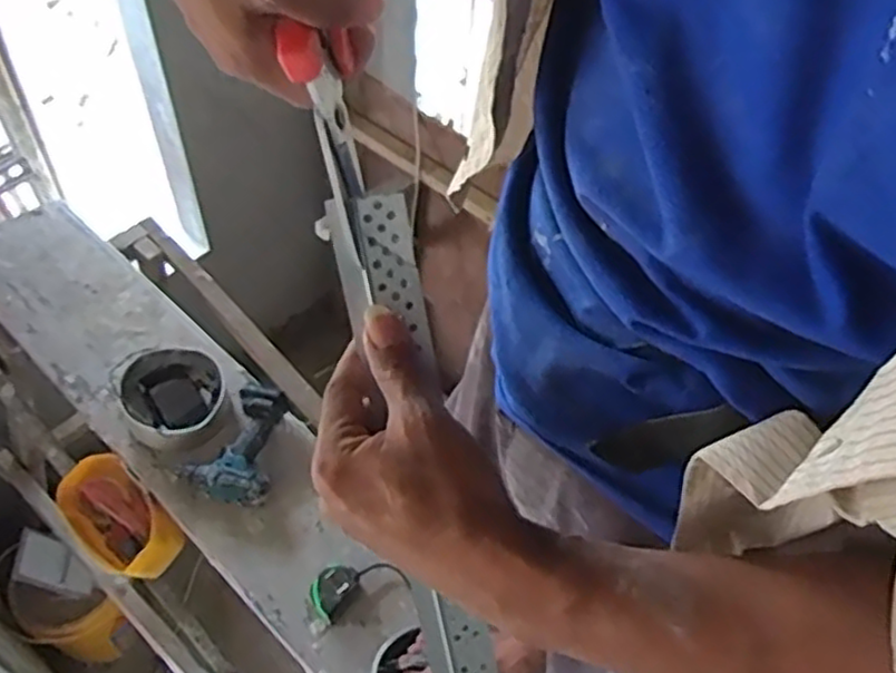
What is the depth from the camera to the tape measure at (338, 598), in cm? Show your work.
Edge pixels: (355, 569), (318, 616)
Real size across the view ≈ 9.5 cm
Size in the image = √((355 - 318)² + (616 - 569)²) = 60 px
Focal length ≈ 750 px
Depth = focal length × real size / size in the image = 750 × 9.5 / 60 = 118.8 cm
